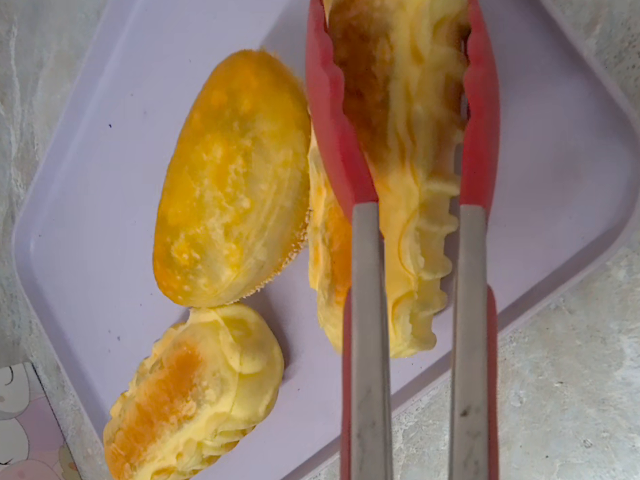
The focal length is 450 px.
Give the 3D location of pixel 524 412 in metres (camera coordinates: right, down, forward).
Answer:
(0.087, 0.069, 0.173)

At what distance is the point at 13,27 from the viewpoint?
1.346 ft

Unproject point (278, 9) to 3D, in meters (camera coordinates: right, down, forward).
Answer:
(-0.016, -0.101, 0.248)

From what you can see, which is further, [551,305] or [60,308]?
[60,308]

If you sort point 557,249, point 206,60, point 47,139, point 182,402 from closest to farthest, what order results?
point 557,249 < point 182,402 < point 206,60 < point 47,139

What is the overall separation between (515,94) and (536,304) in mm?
77

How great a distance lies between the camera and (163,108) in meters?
0.307

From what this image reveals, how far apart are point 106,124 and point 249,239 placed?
18.6 centimetres

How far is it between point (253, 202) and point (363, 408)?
0.127 m

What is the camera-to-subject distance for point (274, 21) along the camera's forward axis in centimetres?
25.0

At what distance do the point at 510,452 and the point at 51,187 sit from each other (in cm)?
35.9

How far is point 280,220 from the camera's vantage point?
0.661 ft

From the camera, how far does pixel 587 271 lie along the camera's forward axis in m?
0.145

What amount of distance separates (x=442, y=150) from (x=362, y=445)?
0.282ft

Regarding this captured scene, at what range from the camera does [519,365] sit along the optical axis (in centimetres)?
17.5

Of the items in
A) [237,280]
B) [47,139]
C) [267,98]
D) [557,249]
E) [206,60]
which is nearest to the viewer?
[557,249]

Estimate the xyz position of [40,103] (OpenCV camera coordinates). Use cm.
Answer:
(-19.0, -8.6, 39.7)

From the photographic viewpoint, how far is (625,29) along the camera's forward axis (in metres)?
0.152

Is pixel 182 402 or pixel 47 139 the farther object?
pixel 47 139

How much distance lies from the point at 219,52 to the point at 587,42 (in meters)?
0.187

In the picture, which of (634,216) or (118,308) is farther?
(118,308)

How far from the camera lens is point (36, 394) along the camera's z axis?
0.431 metres

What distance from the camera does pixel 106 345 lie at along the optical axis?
0.364 m
